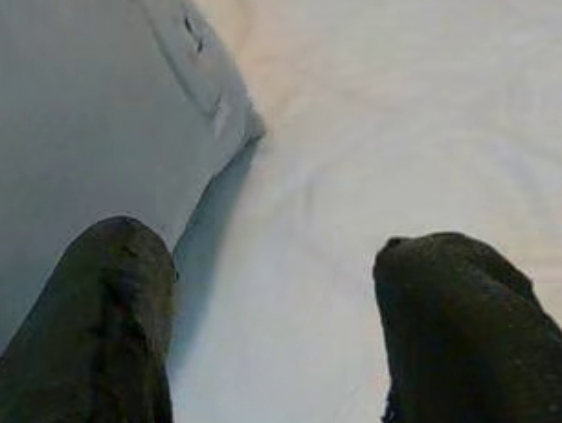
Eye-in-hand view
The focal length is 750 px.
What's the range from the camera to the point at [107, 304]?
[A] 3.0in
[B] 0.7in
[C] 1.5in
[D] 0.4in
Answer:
[A] 3.0in
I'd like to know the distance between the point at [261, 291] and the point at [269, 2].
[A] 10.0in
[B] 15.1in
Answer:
[A] 10.0in
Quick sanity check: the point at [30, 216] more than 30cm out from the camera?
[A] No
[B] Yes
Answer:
[A] No
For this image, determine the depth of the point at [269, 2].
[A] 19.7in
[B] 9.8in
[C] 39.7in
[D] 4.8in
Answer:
[A] 19.7in
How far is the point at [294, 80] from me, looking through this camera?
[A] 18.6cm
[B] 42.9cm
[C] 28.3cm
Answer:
[B] 42.9cm
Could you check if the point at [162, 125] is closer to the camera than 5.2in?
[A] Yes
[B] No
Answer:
[B] No
